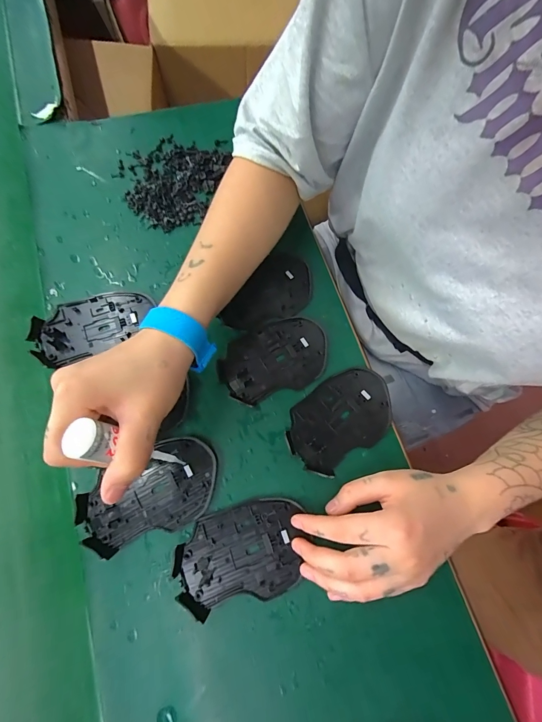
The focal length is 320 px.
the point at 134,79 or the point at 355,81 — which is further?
the point at 134,79

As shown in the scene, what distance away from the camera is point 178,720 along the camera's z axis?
0.784 feet

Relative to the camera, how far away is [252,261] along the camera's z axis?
11.88 inches

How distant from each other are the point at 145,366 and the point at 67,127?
0.40 meters

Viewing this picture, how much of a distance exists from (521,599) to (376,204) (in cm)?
56.7

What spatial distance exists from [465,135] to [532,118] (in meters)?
0.03

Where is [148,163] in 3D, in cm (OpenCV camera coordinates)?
(-14.9, -23.9, 39.0)

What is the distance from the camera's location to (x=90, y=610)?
0.846ft

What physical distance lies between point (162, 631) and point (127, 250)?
0.36m

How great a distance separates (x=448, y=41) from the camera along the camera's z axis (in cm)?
16.7

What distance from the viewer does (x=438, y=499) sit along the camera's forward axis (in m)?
0.26

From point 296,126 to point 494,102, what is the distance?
0.14 metres

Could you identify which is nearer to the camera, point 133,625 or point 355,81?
point 355,81

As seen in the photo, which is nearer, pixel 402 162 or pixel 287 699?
pixel 402 162

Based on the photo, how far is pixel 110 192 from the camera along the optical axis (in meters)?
0.38

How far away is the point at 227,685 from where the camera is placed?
0.803 feet

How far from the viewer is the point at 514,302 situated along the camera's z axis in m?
0.22

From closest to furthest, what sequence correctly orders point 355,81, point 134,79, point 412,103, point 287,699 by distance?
point 412,103 < point 355,81 < point 287,699 < point 134,79

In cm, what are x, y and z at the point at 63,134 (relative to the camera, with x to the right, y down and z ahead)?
(-26.1, -28.5, 40.4)

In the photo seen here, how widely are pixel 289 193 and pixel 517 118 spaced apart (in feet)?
0.62

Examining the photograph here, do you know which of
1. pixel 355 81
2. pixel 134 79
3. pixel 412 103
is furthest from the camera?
pixel 134 79

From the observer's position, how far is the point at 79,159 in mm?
399

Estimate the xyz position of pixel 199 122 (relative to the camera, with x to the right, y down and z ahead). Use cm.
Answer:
(-9.3, -31.2, 42.1)
